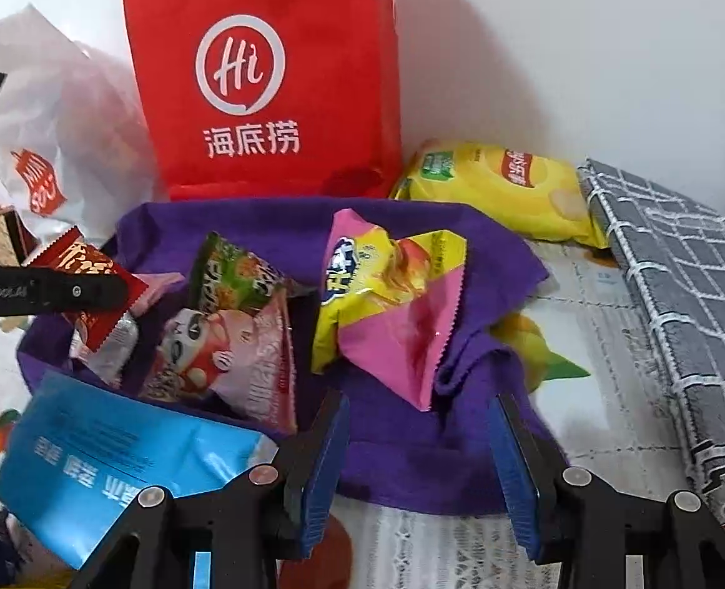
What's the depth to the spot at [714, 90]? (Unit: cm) 24.9 centimetres.
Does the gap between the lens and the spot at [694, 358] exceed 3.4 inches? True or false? True.
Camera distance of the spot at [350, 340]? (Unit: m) 0.196 metres.
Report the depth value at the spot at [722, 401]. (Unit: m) 0.134 metres.
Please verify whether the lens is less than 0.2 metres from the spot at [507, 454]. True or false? True.
